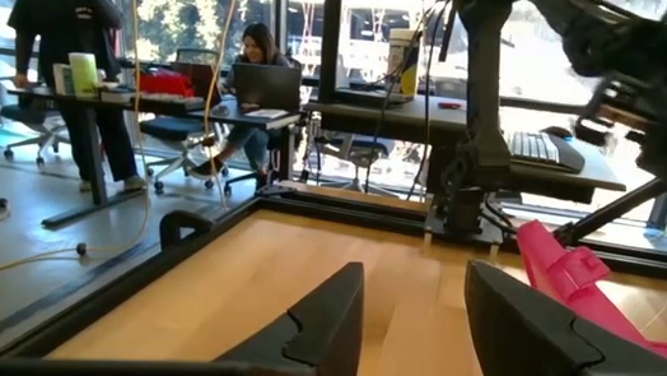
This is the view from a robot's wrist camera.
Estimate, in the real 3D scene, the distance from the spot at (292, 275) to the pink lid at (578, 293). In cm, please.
36
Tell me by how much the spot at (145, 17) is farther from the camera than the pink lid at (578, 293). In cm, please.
329
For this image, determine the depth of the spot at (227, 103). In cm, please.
228
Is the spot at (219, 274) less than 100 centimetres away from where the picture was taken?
yes
